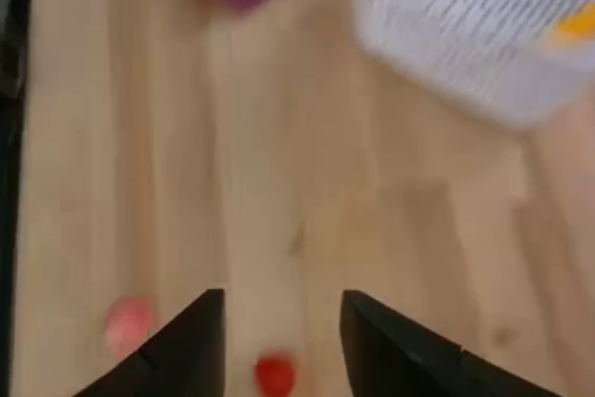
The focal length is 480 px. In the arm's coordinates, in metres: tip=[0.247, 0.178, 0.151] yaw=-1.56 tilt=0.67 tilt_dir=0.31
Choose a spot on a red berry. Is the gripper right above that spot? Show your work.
Red berry: pixel (276, 364)
Going straight down, the gripper lands at: (336, 341)
Gap right in the image ≈ -0.032 m
Gap up in the image ≈ -0.012 m
Image right, in the arm's axes = (cos(yaw), sin(yaw)) = (cos(-1.56), sin(-1.56)) = (0.011, -1.000)
Image up, in the arm's axes = (-sin(yaw), cos(yaw)) = (1.000, 0.011)
Move = gap right · image right + gap up · image up = -0.032 · (0.011, -1.000) + (-0.012) · (1.000, 0.011) = (-0.012, 0.032) m
Target = tip + move = (0.247, 0.178) + (-0.012, 0.032) = (0.235, 0.210) m
Distance to move = √((-0.012)² + 0.032²) = 0.034 m
Lined up (within 0.02 m)? 0.034 ≥ 0.02, so no
